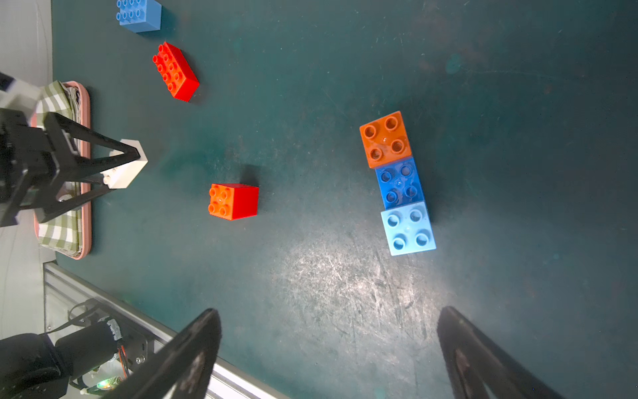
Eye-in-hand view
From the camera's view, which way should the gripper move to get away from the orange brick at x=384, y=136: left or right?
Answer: left
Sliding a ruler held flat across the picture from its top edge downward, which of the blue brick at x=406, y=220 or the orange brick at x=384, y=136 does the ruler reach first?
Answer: the orange brick
